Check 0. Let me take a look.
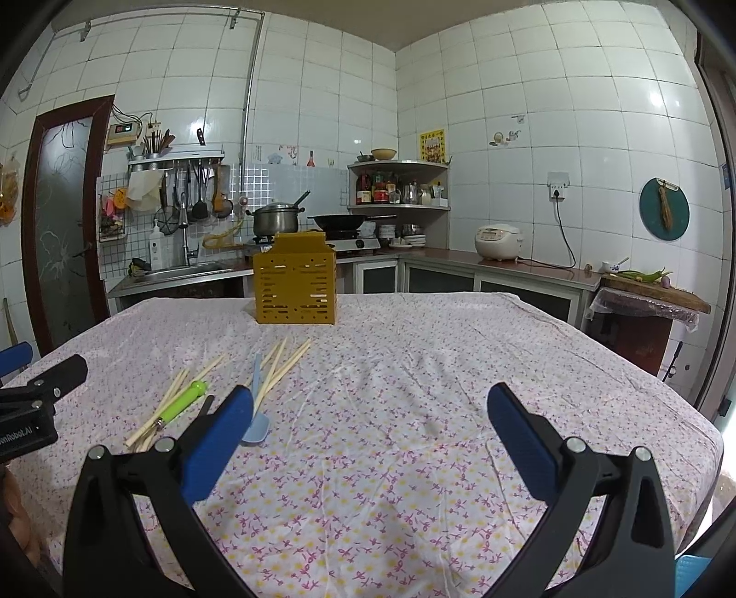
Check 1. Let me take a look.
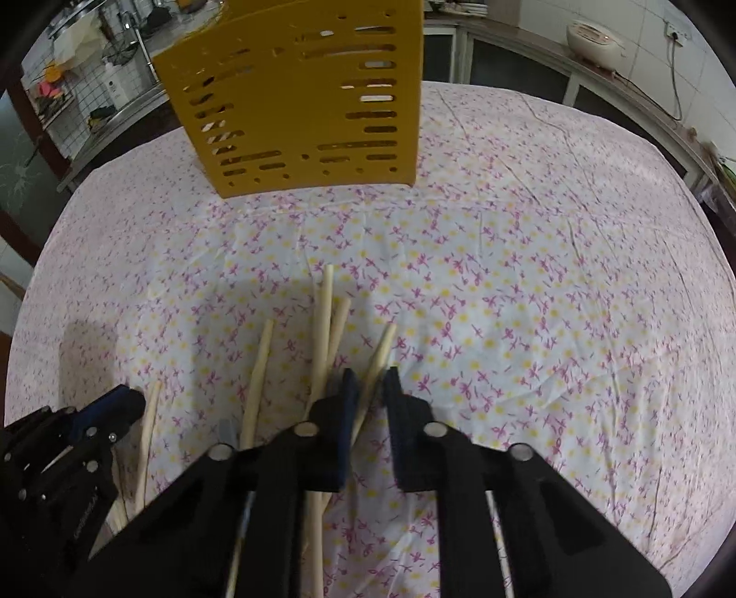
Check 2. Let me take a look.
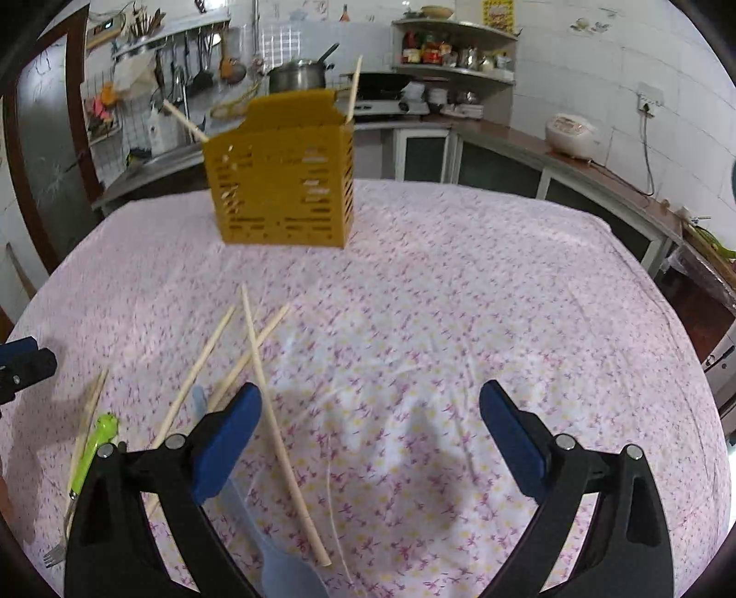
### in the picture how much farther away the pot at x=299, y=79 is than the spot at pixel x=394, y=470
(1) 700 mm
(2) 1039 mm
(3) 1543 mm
1

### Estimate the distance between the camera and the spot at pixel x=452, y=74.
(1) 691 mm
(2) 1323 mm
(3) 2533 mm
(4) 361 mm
2

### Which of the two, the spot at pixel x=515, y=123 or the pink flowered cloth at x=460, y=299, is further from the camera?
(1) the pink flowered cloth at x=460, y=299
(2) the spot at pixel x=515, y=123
2

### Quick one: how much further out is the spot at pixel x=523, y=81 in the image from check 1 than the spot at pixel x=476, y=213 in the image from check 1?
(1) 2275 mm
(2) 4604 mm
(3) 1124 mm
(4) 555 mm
4

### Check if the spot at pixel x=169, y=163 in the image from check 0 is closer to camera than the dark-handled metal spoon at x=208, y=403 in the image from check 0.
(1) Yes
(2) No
2

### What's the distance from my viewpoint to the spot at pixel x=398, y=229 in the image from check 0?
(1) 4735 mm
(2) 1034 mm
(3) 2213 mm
3

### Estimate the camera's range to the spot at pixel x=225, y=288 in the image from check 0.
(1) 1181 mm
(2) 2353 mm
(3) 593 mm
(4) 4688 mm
1

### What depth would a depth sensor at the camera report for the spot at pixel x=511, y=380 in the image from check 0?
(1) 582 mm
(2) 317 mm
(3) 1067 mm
2

